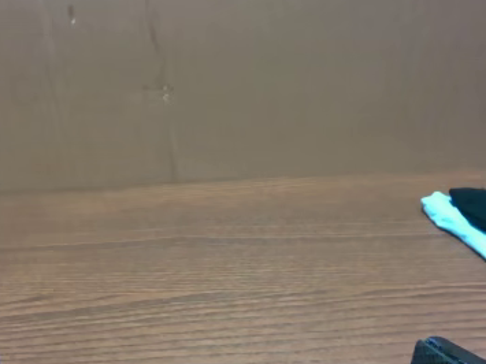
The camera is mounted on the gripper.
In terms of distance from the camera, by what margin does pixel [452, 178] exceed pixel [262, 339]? 0.246 metres
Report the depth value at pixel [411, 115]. 0.599 metres
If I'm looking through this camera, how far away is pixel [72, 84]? 0.583 metres
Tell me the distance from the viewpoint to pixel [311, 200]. 0.564 metres
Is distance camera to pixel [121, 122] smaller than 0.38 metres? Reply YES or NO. NO
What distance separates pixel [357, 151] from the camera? 0.619 metres
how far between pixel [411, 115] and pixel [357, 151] 0.079 metres
